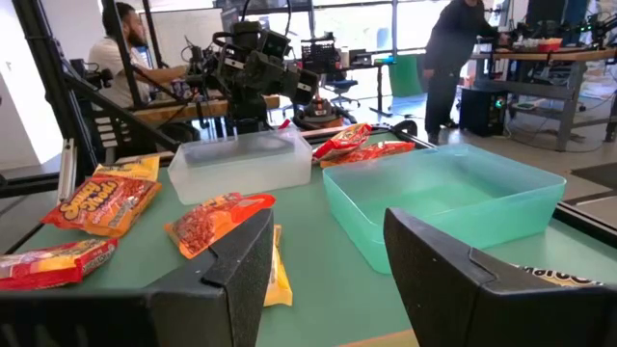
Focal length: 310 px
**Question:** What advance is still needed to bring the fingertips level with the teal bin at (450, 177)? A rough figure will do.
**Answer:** around 14 inches

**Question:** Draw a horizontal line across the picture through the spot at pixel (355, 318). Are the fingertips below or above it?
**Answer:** above

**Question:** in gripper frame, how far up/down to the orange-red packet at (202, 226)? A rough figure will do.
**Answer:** down by 5 inches

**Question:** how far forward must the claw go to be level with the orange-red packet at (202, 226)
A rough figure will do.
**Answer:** around 9 inches

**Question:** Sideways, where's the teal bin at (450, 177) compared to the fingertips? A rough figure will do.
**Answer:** right by 9 inches

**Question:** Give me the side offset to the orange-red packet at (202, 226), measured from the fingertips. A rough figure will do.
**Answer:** left by 5 inches

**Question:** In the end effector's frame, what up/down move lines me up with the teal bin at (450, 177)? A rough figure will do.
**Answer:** down by 5 inches

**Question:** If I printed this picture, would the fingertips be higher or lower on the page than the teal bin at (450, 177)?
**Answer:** lower

